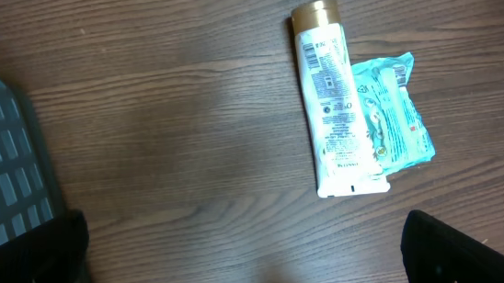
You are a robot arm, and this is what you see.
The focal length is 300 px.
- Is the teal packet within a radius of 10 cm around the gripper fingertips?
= no
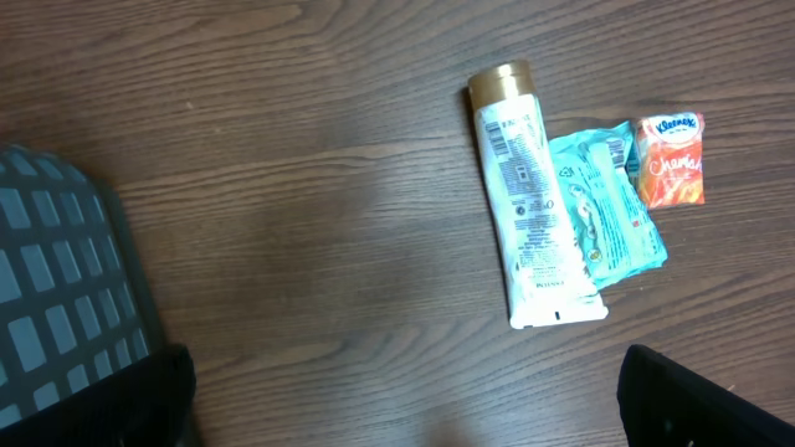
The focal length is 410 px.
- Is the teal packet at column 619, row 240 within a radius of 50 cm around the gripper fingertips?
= yes
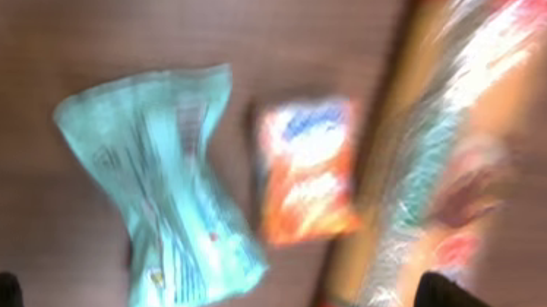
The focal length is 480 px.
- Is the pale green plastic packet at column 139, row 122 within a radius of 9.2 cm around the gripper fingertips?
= no
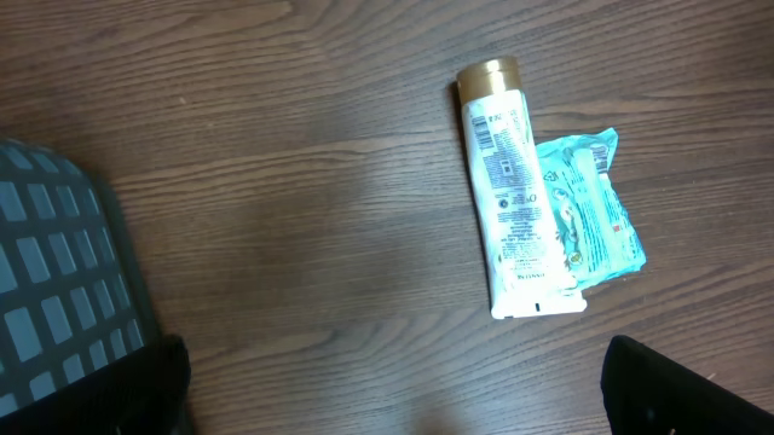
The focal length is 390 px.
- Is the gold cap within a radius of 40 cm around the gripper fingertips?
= yes
